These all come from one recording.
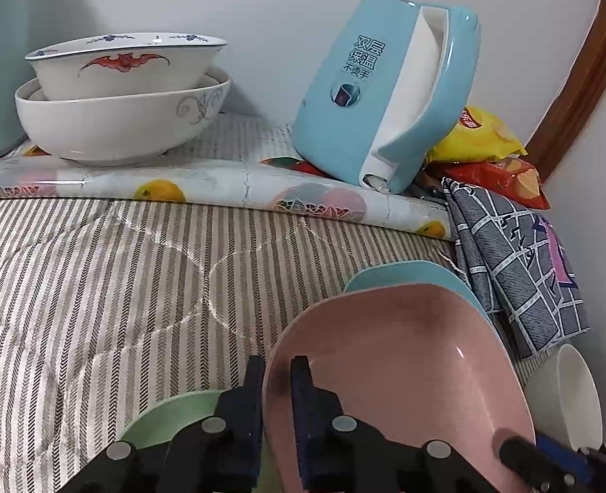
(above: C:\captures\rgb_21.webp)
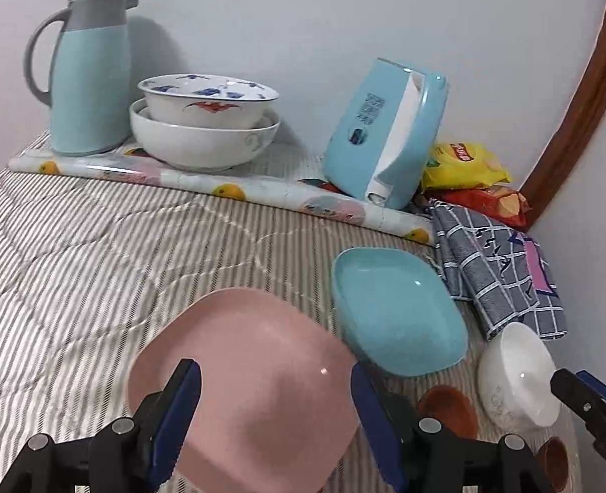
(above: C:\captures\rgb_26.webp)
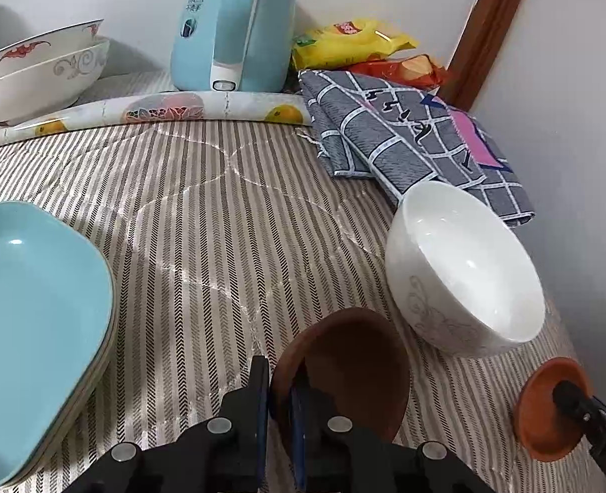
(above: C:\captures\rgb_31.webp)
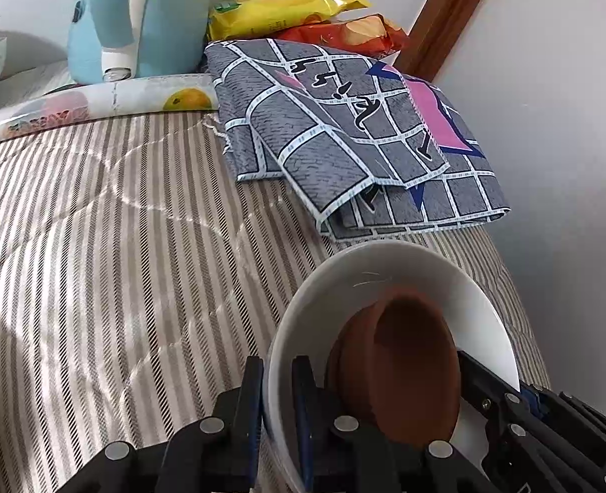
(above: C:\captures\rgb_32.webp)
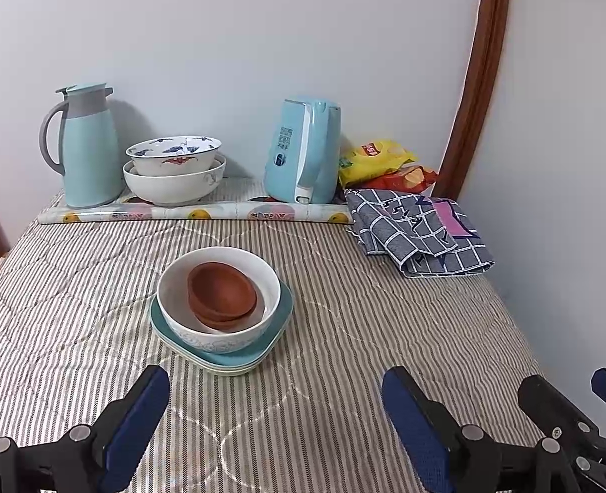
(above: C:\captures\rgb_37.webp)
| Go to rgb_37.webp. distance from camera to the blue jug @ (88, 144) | 43 centimetres |
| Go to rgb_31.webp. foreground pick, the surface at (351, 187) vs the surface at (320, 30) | The surface at (351, 187) |
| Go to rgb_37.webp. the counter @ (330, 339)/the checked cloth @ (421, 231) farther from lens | The checked cloth |
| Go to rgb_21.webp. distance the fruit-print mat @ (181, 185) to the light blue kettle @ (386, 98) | 18 centimetres |
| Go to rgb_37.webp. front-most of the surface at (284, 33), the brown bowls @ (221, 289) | The brown bowls @ (221, 289) |
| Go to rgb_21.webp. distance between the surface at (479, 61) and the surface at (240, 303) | 49 centimetres |
